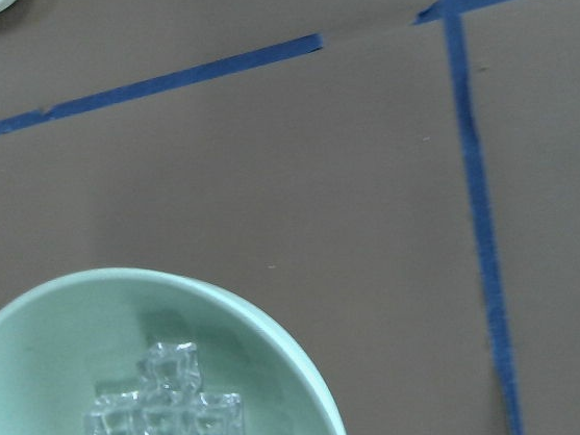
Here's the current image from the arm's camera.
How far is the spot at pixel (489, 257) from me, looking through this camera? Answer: 0.251 metres
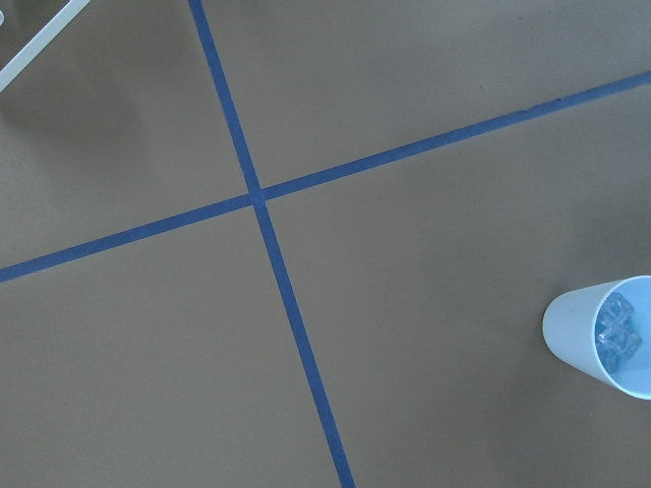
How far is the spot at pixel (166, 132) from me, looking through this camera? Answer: 0.377 metres
